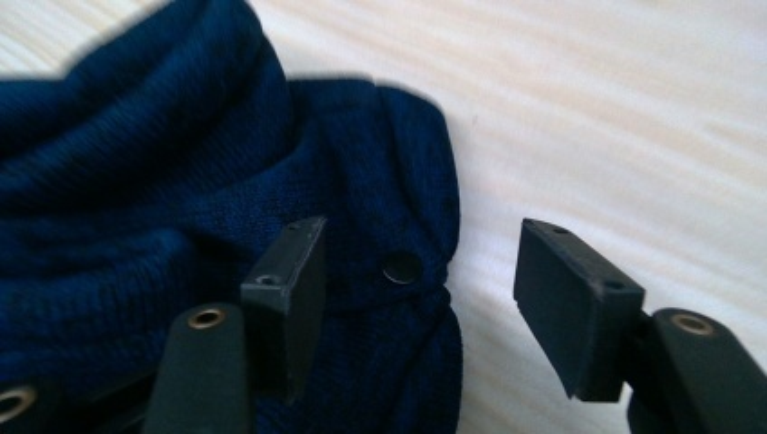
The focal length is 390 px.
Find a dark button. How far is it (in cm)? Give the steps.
Position in the image: (404, 266)
Opposite edges: (384, 268), (422, 268)
Span in pixels = 422 - 384 = 38 px
Physical span ≈ 1.2 cm
Distance = focal length * physical span / span in pixels = 390 * 1.2 / 38 = 12.3 cm
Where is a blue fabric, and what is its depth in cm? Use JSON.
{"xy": [212, 145], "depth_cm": 14.9}
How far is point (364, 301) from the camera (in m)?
0.122
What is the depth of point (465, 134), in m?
0.159
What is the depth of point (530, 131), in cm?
15.7
